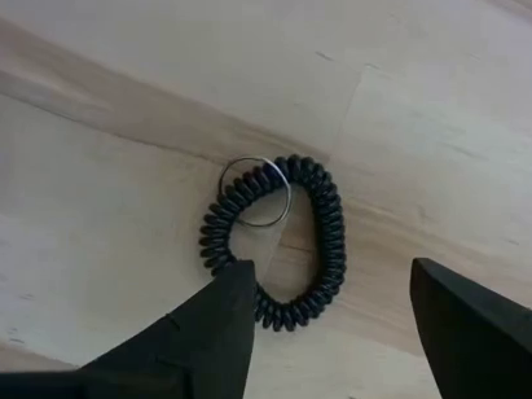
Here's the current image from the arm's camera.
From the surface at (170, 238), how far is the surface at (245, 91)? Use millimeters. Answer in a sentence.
Between the surface at (170, 238) and the surface at (245, 91), the distance is 55 mm.

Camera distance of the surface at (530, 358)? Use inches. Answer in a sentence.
From the viewpoint of this photo, the surface at (530, 358) is 2 in away.

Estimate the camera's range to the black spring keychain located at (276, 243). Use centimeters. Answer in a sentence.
The distance between the lens and the black spring keychain located at (276, 243) is 14 cm.

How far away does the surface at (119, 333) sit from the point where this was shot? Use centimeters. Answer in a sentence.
The depth of the surface at (119, 333) is 15 cm.

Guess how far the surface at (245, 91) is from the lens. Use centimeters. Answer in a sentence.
The z-distance from the camera to the surface at (245, 91) is 14 cm.

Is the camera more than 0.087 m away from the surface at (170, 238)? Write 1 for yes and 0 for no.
1

